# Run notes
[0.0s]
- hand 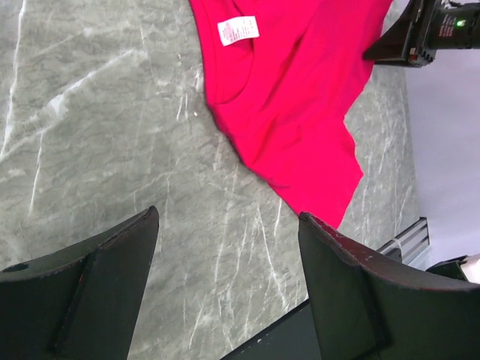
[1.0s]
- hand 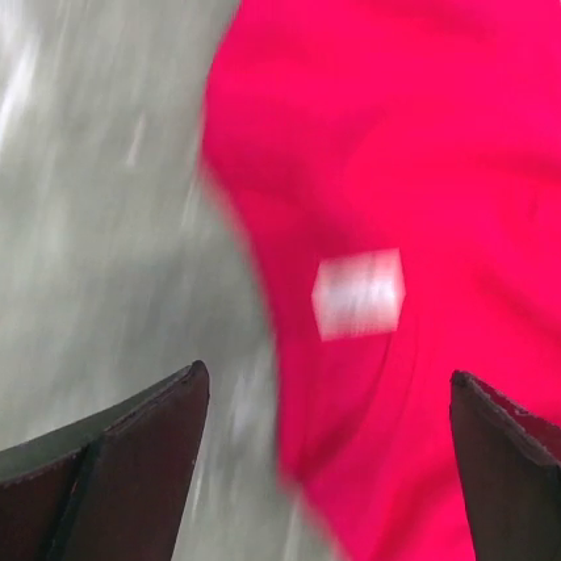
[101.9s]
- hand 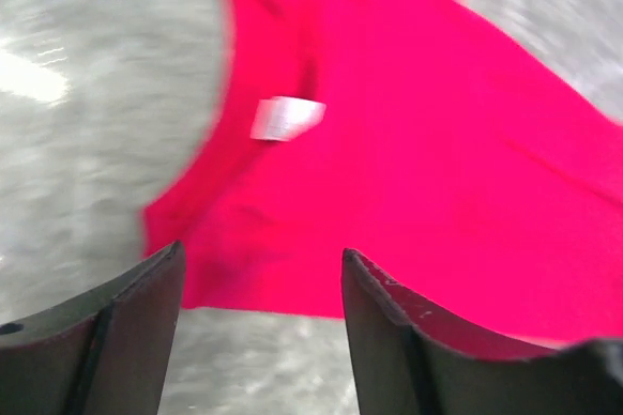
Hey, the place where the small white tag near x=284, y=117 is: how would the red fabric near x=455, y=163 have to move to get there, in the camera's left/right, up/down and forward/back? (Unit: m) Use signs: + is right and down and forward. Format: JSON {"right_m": -0.140, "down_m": -0.017, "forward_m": -0.093}
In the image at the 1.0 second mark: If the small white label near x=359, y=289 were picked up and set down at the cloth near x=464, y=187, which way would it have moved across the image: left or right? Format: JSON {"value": "right"}
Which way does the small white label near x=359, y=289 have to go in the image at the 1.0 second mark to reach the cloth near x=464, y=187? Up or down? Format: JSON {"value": "up"}
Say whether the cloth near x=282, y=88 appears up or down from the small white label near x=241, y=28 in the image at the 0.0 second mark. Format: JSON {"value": "down"}
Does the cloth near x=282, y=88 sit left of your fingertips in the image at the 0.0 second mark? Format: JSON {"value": false}
